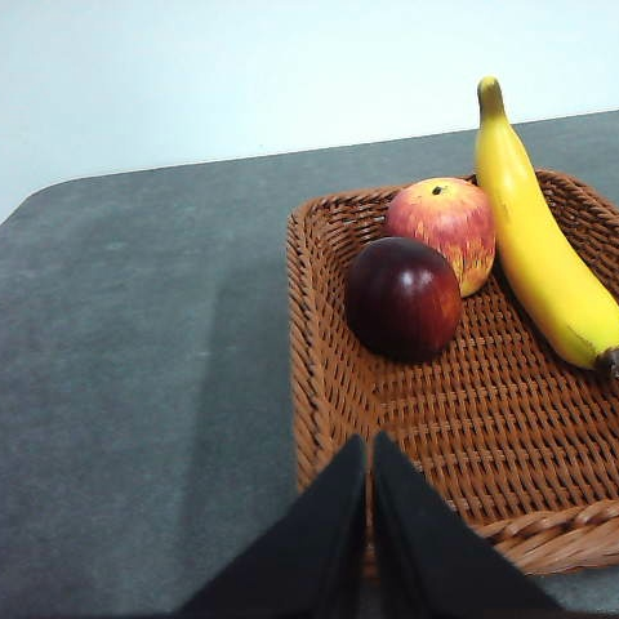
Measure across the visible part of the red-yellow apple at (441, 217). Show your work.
True size ≈ 6.9 cm
Edge pixels: (407, 187), (493, 261)
Size in pixels = √((493 - 407)² + (261 - 187)²) = 113 px
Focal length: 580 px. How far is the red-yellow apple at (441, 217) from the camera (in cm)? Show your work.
Distance from the camera = focal length × true size / size in pixels = 580 × 6.9 / 113 = 35.4 cm
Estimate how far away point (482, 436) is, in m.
0.276
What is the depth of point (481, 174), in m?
0.373
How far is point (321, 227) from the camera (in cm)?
39.0
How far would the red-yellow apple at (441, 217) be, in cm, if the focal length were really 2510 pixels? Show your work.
Distance from the camera = focal length × true size / size in pixels = 2510 × 6.9 / 113 = 153.3 cm
